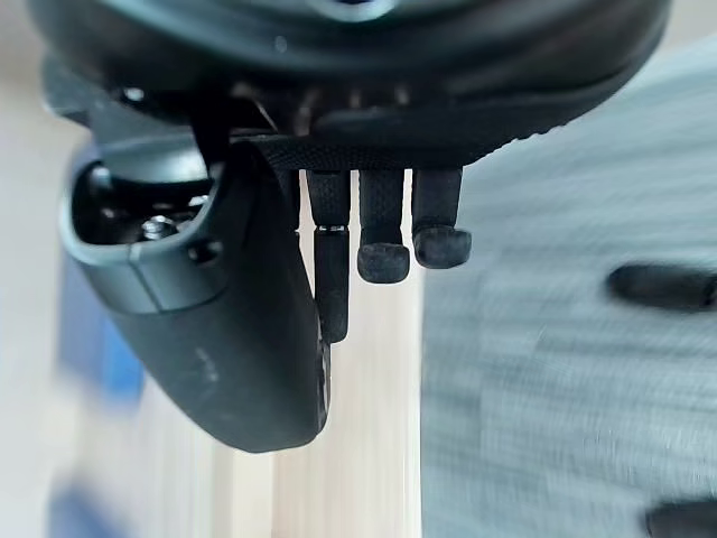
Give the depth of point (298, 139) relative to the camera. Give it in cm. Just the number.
5.8
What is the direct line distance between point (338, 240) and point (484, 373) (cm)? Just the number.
54.1
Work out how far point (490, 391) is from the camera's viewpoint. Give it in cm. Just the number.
58.2
